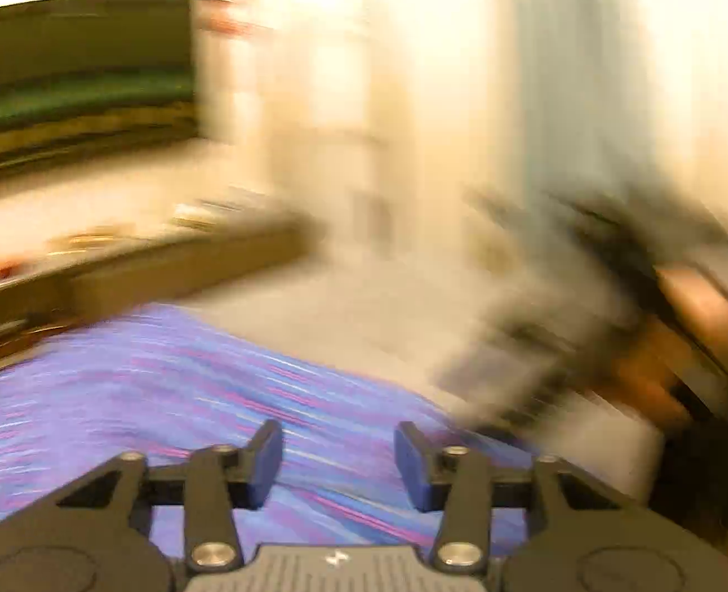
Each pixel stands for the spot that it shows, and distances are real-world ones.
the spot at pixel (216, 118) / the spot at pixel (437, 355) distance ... 5.2 feet
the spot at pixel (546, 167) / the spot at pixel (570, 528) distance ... 5.9 feet
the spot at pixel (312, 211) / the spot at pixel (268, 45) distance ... 3.0 feet
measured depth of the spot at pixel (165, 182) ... 5.3 feet
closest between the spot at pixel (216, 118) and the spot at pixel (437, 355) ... the spot at pixel (437, 355)
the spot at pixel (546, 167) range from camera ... 5.2 feet
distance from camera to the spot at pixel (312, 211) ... 6.4 feet
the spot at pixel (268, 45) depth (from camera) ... 5.9 feet
